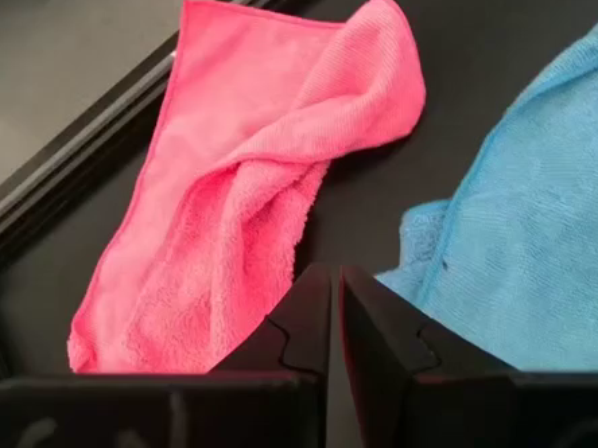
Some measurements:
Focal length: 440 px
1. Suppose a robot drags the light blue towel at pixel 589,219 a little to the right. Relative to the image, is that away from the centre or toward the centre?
away from the centre
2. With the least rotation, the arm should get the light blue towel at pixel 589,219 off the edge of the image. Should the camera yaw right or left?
left
